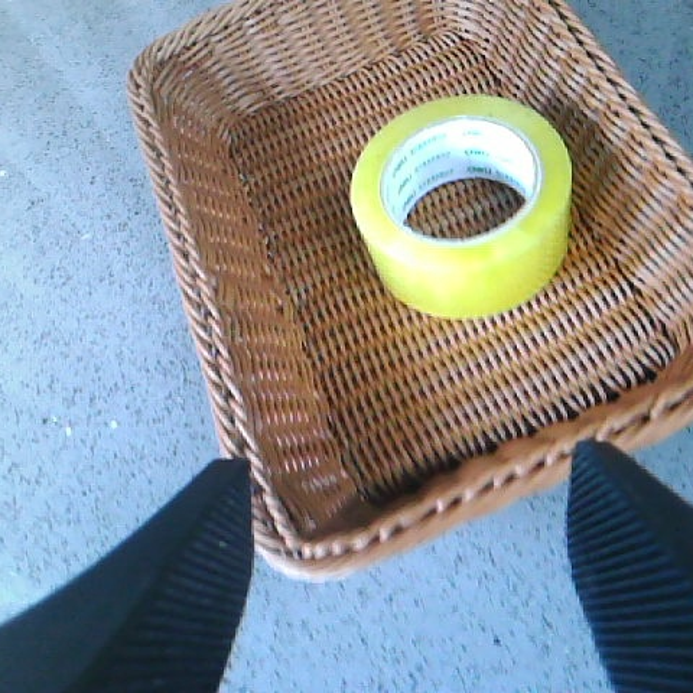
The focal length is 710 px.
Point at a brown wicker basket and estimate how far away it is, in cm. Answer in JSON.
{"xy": [387, 422], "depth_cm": 34.5}
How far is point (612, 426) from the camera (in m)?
0.272
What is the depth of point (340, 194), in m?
0.418
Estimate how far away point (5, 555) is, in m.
0.362
